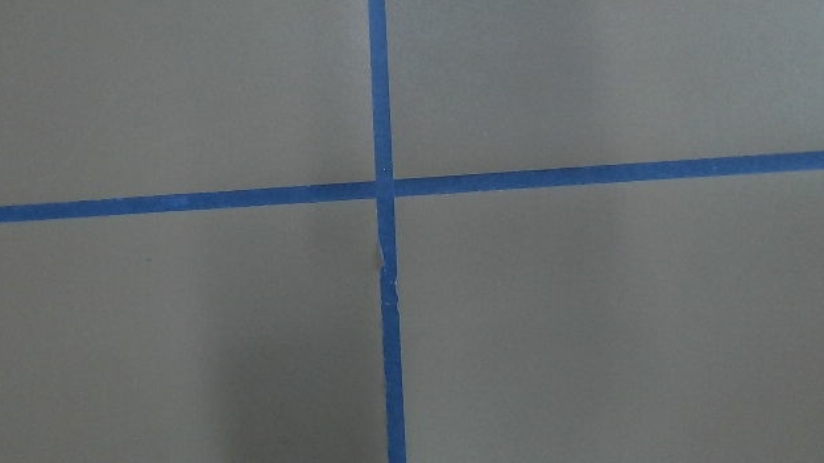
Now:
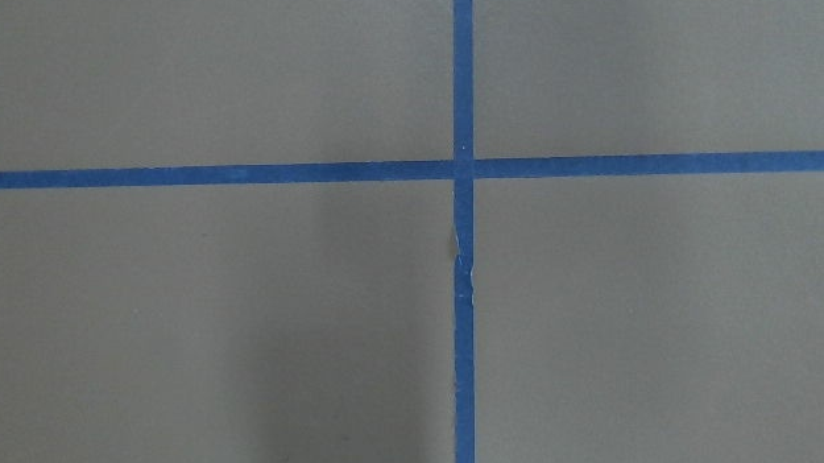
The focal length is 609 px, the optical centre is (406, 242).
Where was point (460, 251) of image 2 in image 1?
[385, 263]
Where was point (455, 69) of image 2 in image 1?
[373, 100]
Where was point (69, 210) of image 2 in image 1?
[20, 242]
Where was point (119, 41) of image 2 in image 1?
[65, 85]
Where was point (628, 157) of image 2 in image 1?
[530, 172]
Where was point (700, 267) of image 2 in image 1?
[599, 267]
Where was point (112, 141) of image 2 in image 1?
[61, 177]
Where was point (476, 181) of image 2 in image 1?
[396, 199]
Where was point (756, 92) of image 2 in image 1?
[638, 111]
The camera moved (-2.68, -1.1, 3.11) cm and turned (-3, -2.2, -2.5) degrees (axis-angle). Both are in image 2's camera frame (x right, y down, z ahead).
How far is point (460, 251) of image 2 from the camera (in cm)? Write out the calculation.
Match in image 1: (385, 263)
Lens distortion: small
Without the rotation = (385, 263) rotated by (3, 2.2, 2.5) degrees = (408, 231)
Parallax in x = 408 − 460 = -52 px
Pixels from centre = 408 − 406 = 2 px
Depth = (focal length × move right − pixels from centre × move ahead) ÷ parallax = (609 × (-2.68) − 2 × 3.11) ÷ (-52) = (-1632.12 − 6.22) ÷ (-52) = -1638.34 ÷ (-52) = 31.5 cm
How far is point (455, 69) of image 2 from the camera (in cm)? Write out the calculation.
Match in image 1: (373, 100)
Lens distortion: small
Without the rotation = (373, 100) rotated by (3, 2.2, 2.5) degrees = (403, 65)
Parallax in x = 403 − 455 = -52 px
Pixels from centre = 403 − 406 = -3 px
Depth = (focal length × move right − pixels from centre × move ahead) ÷ parallax = (609 × (-2.68) − (-3) × 3.11) ÷ (-52) = (-1632.12 − (-9.33)) ÷ (-52) = -1622.79 ÷ (-52) = 31.2 cm
